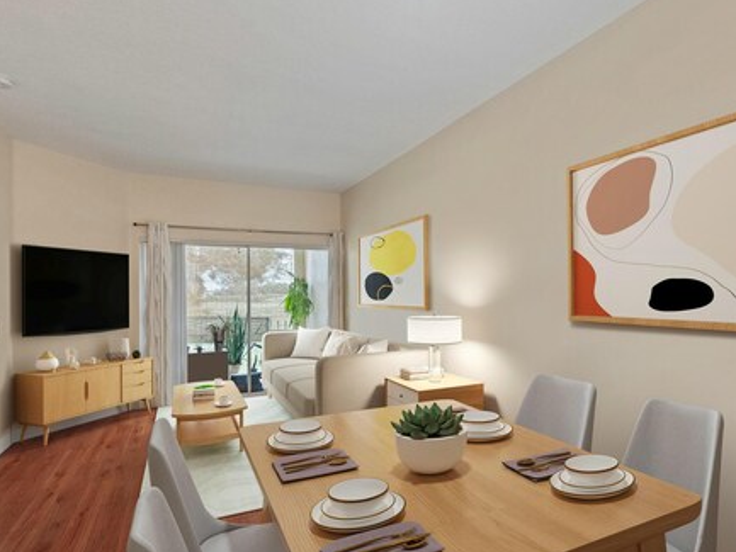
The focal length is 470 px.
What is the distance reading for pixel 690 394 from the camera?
1.93 meters

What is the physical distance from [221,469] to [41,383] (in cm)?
183

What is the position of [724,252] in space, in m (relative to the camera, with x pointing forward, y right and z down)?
(1.80, 1.44, -0.09)

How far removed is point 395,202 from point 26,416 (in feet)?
12.4

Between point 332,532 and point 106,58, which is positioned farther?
point 106,58

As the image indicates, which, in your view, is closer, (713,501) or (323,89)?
(713,501)

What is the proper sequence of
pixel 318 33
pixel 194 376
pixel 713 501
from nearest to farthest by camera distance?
pixel 713 501 → pixel 318 33 → pixel 194 376

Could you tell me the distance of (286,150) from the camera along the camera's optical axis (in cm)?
462

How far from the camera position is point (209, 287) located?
6.43 meters

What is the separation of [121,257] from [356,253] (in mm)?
2554

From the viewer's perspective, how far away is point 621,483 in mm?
1180

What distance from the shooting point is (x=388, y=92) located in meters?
3.30

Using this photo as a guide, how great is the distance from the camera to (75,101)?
3537mm

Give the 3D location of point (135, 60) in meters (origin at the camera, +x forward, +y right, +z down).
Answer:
(2.92, -1.34, -1.25)

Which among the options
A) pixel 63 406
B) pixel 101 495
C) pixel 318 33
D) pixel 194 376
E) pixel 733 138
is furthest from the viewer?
pixel 194 376

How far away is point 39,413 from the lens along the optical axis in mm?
4098

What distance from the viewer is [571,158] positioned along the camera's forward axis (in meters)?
2.59

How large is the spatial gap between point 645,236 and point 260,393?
17.3 feet

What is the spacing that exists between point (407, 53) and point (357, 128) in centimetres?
128

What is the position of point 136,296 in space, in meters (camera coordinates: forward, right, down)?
(5.52, -2.58, 0.24)

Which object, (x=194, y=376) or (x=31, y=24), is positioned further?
(x=194, y=376)

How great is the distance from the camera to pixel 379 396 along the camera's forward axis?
3.68m

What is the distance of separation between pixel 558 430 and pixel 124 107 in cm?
361
